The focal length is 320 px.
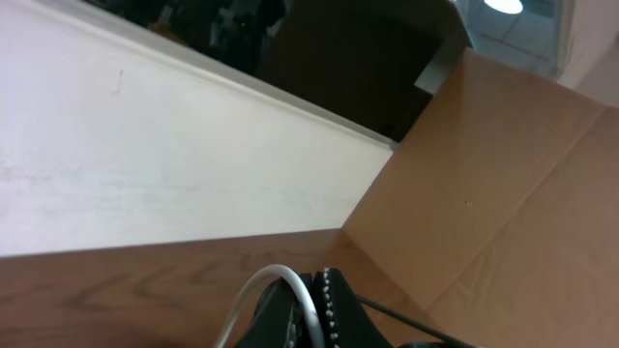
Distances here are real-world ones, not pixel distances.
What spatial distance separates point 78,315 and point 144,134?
279 millimetres

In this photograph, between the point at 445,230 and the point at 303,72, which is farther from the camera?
the point at 445,230

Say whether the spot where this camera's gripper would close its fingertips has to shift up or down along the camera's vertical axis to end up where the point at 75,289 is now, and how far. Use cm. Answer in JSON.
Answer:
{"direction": "down", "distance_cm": 14.2}

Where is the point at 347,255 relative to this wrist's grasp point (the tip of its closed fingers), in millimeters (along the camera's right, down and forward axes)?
(125, 245, 982)

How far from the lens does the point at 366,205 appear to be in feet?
3.87

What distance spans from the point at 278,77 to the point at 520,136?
2.371 ft

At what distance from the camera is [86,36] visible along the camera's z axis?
14.76 inches

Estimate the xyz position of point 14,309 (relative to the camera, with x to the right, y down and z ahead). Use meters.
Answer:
(-0.391, 0.179, 0.412)

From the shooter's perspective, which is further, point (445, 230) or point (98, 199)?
point (445, 230)

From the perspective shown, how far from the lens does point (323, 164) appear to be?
2.933 ft

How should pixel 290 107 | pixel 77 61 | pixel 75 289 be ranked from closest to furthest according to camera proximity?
pixel 77 61, pixel 75 289, pixel 290 107

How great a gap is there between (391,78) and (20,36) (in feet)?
3.08

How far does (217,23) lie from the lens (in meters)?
0.97

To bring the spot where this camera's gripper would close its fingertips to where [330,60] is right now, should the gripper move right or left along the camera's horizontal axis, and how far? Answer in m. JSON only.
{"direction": "right", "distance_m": 0.056}

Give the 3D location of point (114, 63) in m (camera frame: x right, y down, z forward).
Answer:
(-0.259, -0.146, 0.410)

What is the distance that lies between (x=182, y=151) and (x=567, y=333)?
102.8 centimetres

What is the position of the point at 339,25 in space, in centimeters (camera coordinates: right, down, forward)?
(8.1, -42.3, 89.0)

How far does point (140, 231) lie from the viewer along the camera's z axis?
599mm

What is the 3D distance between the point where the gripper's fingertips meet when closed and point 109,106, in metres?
0.46

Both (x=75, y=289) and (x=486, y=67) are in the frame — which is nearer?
(x=75, y=289)

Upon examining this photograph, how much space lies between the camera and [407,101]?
1134mm

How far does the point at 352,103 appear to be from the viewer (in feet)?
3.33

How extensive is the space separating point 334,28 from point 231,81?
0.47 metres

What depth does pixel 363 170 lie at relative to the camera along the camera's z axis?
1072 millimetres

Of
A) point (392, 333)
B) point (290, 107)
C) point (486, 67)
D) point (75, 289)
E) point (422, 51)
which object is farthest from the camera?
point (422, 51)

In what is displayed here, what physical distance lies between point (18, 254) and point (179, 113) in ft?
1.05

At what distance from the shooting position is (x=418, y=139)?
1.09 m
